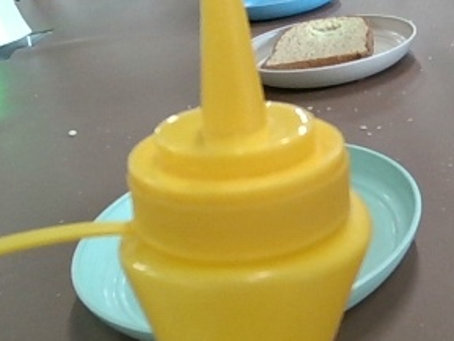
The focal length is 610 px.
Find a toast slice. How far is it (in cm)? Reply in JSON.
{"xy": [332, 41], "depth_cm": 65.7}
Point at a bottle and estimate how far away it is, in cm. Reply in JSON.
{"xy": [244, 247], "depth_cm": 9.6}
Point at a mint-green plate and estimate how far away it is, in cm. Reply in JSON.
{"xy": [390, 192], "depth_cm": 37.4}
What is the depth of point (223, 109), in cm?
9.6
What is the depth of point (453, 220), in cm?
36.2
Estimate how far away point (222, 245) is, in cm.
9.5
